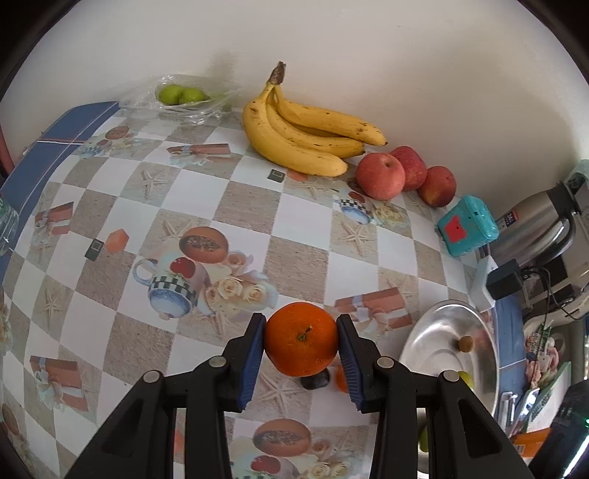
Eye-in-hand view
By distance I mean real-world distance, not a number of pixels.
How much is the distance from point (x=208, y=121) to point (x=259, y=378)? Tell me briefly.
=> Approximately 37.8 centimetres.
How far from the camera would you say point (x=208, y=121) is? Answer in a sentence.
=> It's about 30.8 centimetres away.
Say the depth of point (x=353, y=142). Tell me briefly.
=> Roughly 30.5 centimetres from the viewpoint.
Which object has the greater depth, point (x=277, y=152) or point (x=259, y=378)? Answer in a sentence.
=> I'd go with point (x=277, y=152).
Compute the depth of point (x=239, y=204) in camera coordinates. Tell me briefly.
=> Close to 24.5 centimetres.
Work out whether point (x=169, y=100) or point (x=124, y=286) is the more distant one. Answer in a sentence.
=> Point (x=169, y=100), it's more distant.
